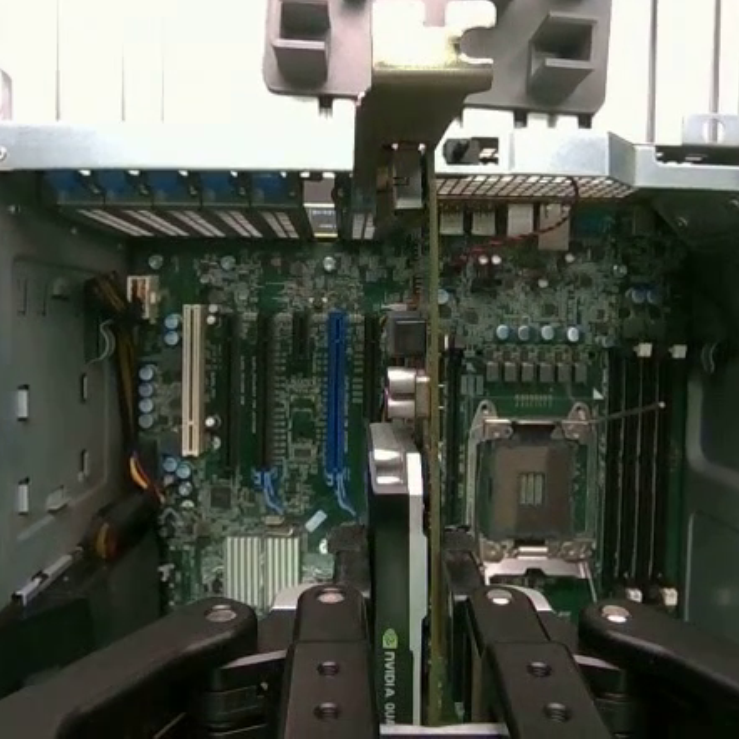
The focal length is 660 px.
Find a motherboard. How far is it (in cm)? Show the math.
Position in the image: (273, 338)
Opposite edges: (142, 436), (678, 402)
Span in pixels = sqrt((678 - 142)^2 + (436 - 402)^2) = 537 px
True span ≈ 31.4 cm
Distance from the camera = focal length * true span / span in pixels = 660 * 31.4 / 537 = 38.6 cm
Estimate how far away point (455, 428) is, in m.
0.384
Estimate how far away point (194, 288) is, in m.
0.380
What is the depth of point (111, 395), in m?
0.359
